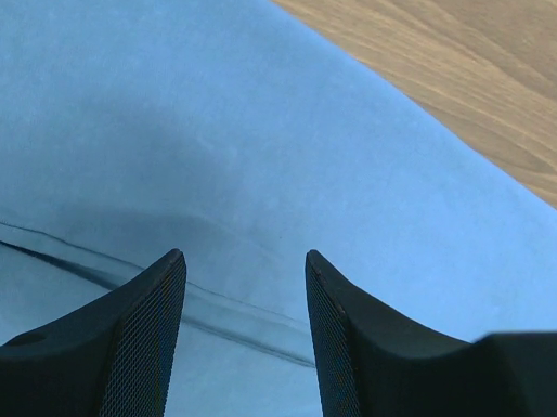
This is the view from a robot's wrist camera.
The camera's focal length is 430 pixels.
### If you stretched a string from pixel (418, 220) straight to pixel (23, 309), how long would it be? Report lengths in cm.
Looks like 19.3 centimeters.

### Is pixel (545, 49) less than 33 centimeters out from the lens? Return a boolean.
true

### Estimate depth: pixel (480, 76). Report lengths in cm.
I'd say 23.7 centimeters.

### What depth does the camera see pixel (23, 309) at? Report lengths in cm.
Pixel (23, 309) sits about 15.8 centimeters away.

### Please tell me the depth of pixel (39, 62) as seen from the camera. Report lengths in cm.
14.8 centimeters or so.

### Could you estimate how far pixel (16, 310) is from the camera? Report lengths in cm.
Its depth is about 15.8 centimeters.

